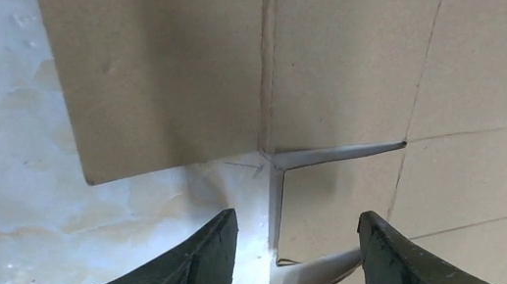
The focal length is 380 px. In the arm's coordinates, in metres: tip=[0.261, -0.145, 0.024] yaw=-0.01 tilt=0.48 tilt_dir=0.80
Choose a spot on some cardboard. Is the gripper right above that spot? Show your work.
Cardboard: at (152, 19)
Where the gripper would land: (291, 201)
Gap right in the image ≈ -0.041 m
Gap up in the image ≈ 0.077 m
Image right, in the arm's axes = (cos(yaw), sin(yaw)) = (cos(-0.01), sin(-0.01)) = (1.000, -0.010)
Image up, in the arm's axes = (-sin(yaw), cos(yaw)) = (0.010, 1.000)
Move = gap right × image right + gap up × image up = -0.041 × (1.000, -0.010) + 0.077 × (0.010, 1.000) = (-0.040, 0.077) m
Goal = tip + move = (0.261, -0.145) + (-0.040, 0.077) = (0.221, -0.068) m
Length of the move = √((-0.040)² + 0.077²) = 0.087 m
Lined up (within 0.02 m)? 0.087 ≥ 0.02, so no
